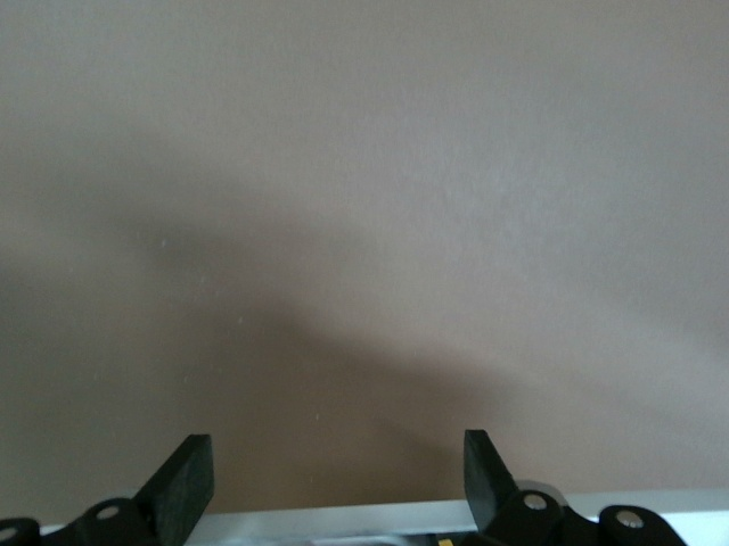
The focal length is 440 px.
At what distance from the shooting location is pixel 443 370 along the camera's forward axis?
11.18 inches

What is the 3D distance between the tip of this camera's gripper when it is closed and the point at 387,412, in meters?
0.129

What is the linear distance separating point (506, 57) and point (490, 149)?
0.051 meters

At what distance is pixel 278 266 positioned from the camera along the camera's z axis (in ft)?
0.872

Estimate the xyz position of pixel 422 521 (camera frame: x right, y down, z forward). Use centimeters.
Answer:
(1.7, 7.9, 14.2)

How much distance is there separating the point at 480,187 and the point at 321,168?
0.094 m

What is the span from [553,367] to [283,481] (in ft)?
0.640

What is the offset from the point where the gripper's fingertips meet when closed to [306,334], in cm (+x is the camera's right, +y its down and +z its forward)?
(-2.8, -2.7, 11.1)

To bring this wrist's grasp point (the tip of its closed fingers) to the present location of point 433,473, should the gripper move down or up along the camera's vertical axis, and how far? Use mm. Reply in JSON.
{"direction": "down", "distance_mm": 72}

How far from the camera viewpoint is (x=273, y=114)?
248 millimetres

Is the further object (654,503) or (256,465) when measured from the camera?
(256,465)

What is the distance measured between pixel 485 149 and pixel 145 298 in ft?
0.728

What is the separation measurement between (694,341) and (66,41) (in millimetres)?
416

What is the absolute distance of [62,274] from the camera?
262 mm

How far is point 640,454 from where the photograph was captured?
303 millimetres

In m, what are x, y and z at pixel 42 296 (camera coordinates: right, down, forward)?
(-0.196, 0.011, 0.264)

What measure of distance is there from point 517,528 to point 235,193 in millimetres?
220

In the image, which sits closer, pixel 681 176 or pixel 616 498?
pixel 616 498

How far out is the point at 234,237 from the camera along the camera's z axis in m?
0.261

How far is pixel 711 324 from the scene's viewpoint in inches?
11.22

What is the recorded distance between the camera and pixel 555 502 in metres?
0.105

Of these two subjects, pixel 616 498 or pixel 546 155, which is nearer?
pixel 616 498

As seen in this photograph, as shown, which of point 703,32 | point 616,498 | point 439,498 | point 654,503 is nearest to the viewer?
point 654,503

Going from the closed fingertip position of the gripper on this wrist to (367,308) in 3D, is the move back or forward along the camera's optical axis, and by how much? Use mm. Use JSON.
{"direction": "forward", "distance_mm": 109}

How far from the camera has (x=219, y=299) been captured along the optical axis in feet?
0.881

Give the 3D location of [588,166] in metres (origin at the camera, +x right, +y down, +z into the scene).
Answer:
(0.131, -0.066, 0.261)

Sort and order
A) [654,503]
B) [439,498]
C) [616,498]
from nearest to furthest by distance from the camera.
[654,503]
[616,498]
[439,498]
